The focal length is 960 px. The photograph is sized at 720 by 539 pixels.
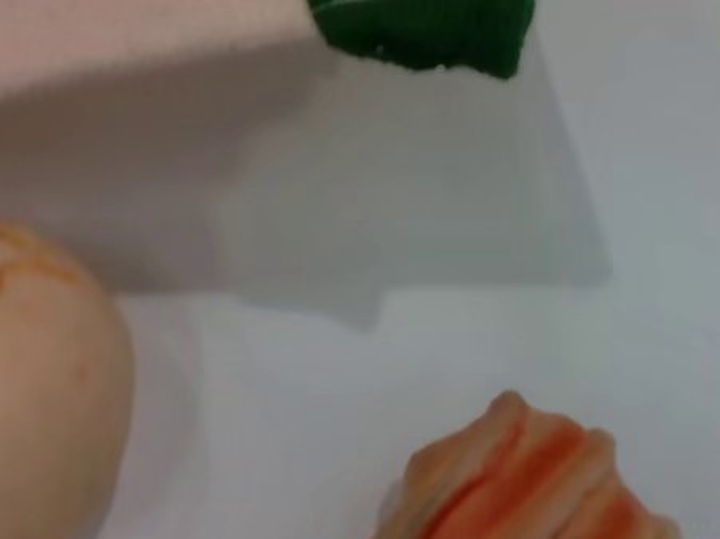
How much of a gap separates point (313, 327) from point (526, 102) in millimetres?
104

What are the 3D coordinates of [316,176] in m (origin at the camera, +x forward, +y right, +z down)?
(0.262, -0.012, -0.025)

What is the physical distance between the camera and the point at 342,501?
0.763ft

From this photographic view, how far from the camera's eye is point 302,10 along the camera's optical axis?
16.9 centimetres

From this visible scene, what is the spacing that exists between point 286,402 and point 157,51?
9.6 cm

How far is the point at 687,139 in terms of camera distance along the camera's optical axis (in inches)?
12.30

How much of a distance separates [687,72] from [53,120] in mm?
205

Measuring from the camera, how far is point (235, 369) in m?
0.23

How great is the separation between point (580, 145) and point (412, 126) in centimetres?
5.6

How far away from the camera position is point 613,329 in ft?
0.90

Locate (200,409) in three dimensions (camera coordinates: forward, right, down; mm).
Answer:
(229, -37, 33)

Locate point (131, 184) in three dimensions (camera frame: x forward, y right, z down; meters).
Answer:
(0.243, -0.056, -0.021)

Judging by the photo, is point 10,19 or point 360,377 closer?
point 10,19

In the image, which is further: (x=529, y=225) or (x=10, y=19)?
(x=529, y=225)

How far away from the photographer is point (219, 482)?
22.4cm

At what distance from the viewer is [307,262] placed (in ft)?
0.82

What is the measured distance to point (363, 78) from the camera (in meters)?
0.28

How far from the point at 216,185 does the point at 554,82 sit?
4.60 inches

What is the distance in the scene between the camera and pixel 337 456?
236mm

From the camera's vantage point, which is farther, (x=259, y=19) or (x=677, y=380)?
(x=677, y=380)

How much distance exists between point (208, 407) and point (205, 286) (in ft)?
0.10
